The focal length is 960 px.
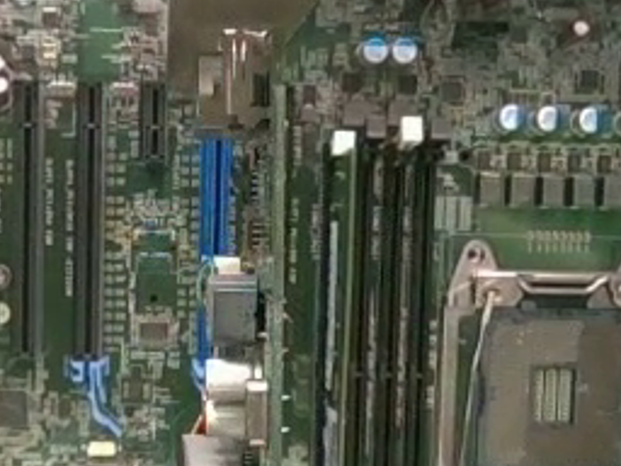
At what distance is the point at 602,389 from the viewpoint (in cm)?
33.6

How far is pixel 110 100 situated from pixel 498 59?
0.129 m

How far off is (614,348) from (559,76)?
0.093 meters

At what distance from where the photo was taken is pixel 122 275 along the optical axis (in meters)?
0.311

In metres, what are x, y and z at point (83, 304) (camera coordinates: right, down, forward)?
(-0.075, 0.024, 0.308)

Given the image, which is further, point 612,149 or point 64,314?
point 612,149

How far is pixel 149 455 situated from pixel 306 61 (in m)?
0.140

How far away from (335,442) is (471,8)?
14.9 cm

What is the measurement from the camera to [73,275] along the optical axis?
1.010 ft

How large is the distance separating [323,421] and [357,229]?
0.065m

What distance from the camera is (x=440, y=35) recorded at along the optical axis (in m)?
0.327

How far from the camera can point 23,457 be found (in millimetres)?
306

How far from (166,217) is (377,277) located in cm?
7.3

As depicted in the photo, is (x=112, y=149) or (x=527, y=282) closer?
(x=112, y=149)

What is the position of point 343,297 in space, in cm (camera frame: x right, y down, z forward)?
(1.0, 2.2, 32.1)

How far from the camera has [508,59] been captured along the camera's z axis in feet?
1.087

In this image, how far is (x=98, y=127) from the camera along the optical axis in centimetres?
31.0

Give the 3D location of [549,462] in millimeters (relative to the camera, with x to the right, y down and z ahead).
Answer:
(80, 78, 332)

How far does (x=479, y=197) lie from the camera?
32.8 centimetres

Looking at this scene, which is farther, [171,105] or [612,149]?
[612,149]

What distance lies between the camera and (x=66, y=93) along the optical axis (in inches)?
12.11
